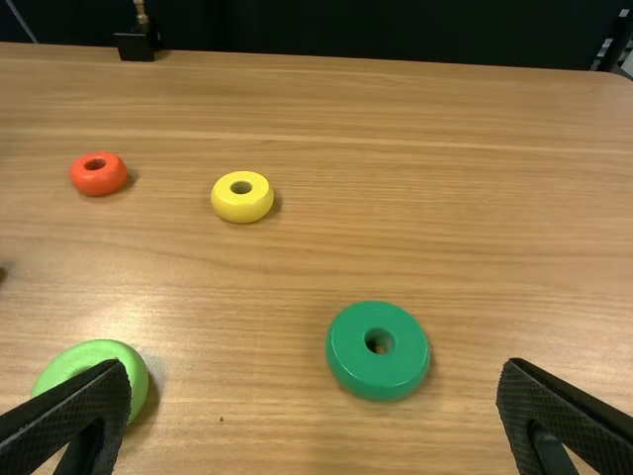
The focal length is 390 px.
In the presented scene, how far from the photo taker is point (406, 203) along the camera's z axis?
1.069ft

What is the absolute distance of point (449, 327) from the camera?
242mm

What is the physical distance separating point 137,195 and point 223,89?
0.690 feet

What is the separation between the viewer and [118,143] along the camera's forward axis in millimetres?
374

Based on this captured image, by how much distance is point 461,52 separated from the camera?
2.028 feet

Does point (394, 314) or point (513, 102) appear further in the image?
point (513, 102)

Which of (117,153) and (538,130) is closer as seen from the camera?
(117,153)

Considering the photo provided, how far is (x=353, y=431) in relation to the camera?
0.195 meters

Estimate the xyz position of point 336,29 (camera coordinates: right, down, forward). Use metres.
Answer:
(0.040, -0.316, 0.573)

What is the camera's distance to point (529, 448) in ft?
0.265

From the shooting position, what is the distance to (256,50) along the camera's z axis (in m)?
0.583

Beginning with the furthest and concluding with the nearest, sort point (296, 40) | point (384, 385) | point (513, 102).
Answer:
1. point (296, 40)
2. point (513, 102)
3. point (384, 385)

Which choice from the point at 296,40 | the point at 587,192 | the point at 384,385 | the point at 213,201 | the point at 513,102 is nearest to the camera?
the point at 384,385

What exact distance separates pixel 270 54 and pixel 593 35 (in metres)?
0.526

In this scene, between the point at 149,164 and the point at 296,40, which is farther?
the point at 296,40

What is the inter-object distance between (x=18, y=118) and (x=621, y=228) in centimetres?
58.7

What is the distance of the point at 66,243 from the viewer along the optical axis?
278 mm

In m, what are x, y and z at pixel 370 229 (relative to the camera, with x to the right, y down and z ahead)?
(0.047, -0.008, 0.302)

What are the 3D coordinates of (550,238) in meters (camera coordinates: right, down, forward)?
(0.190, 0.000, 0.302)

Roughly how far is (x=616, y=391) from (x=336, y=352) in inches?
6.38

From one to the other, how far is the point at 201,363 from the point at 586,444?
19.1cm

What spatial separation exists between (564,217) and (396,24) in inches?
16.09

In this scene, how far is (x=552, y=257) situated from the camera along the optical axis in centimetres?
28.7
